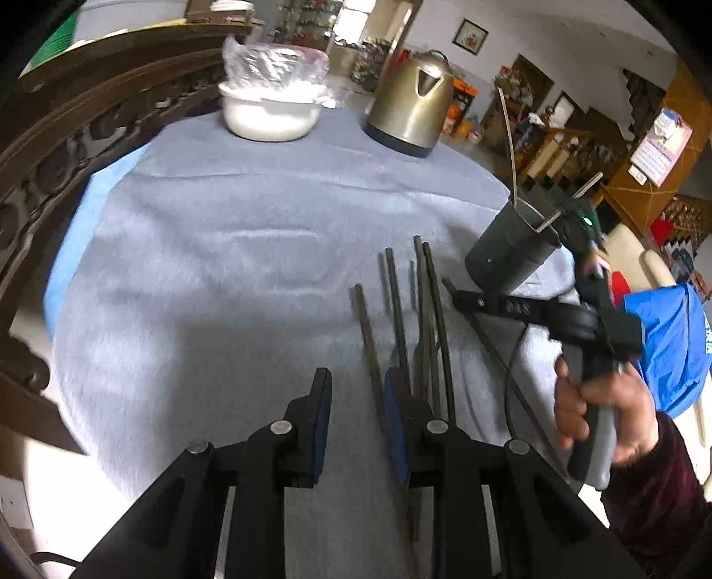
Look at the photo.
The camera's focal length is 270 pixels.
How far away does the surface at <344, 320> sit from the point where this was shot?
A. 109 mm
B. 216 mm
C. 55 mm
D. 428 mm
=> B
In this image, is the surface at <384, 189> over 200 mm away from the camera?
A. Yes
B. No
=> A
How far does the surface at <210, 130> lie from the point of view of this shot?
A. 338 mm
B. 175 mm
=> A
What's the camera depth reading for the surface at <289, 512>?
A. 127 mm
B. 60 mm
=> A
